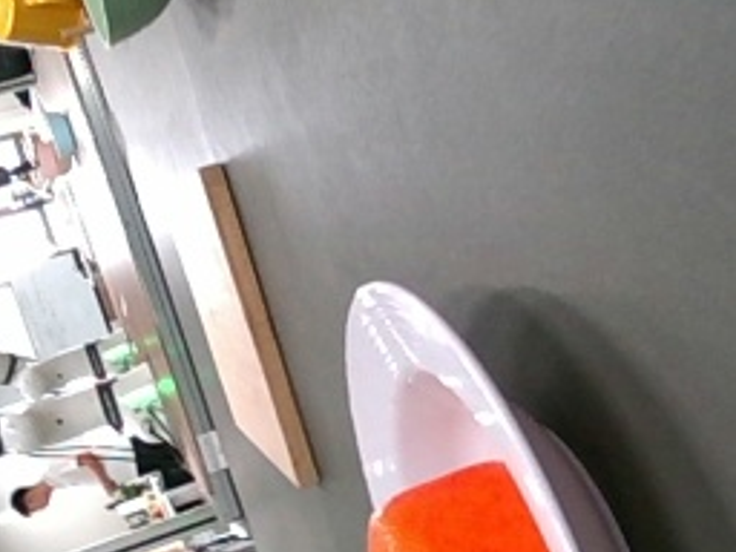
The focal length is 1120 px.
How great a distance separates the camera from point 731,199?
0.213 meters

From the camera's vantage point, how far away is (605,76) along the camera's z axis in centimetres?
24.8

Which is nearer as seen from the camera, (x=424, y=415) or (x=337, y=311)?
(x=424, y=415)

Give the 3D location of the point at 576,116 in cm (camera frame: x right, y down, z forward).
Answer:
(4.9, -3.6, 26.6)

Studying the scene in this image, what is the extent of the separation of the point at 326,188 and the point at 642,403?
0.277 metres

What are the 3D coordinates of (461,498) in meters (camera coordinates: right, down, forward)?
(0.028, 0.068, 0.331)

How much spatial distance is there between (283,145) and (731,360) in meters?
0.386

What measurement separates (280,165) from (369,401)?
21.8cm

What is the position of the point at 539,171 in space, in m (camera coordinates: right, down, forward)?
(0.045, -0.026, 0.294)

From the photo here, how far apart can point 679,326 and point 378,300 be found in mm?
127

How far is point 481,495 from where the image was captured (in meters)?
0.330

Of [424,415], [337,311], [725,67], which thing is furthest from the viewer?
[337,311]

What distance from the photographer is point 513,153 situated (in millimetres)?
308

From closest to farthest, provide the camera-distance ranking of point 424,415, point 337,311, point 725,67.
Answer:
1. point 725,67
2. point 424,415
3. point 337,311

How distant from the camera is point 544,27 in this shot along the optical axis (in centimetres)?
26.9

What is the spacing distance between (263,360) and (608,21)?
1.912ft

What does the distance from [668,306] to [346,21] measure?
8.30 inches

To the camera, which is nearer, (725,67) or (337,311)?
(725,67)

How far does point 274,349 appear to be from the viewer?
0.798 metres

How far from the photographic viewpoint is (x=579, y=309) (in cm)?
29.3

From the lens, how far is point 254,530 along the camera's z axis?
1.526 meters

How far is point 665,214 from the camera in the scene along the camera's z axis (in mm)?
238
